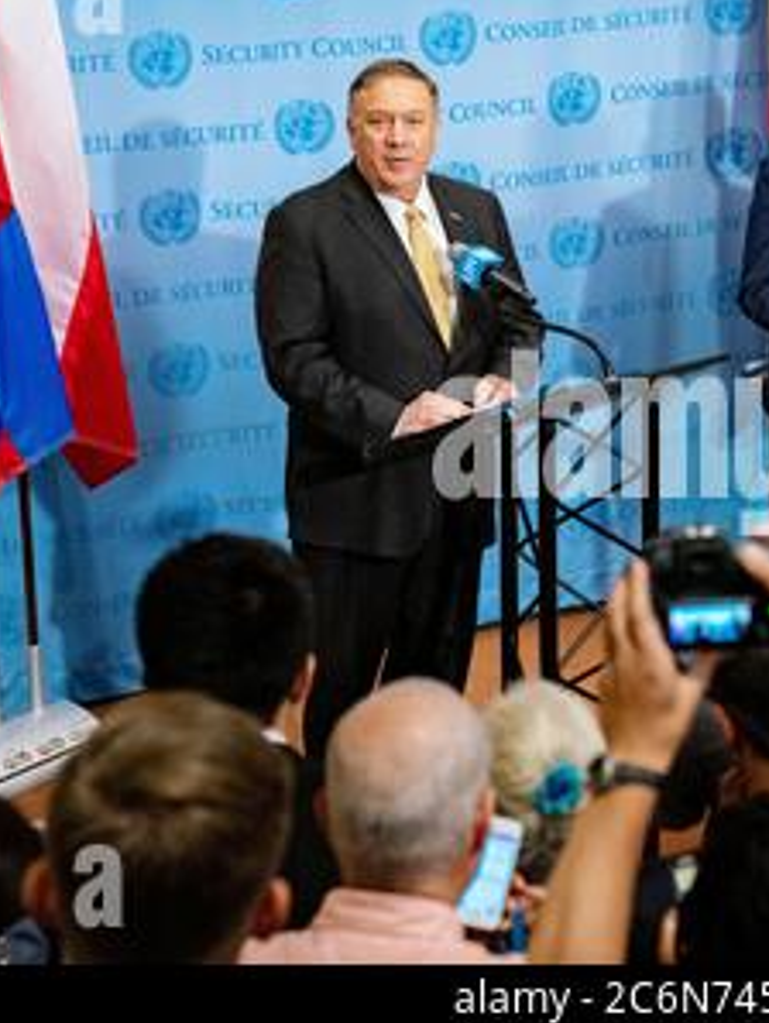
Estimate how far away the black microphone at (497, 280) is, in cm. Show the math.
Opposite edges: (450, 253), (609, 355)
Real size across the view ≈ 36.1 cm
Size in the image = √((609 - 450)² + (355 - 253)²) = 189 px
Focal length ≈ 2130 px
Distance from the camera = focal length × real size / size in the image = 2130 × 36.1 / 189 = 406.8 cm
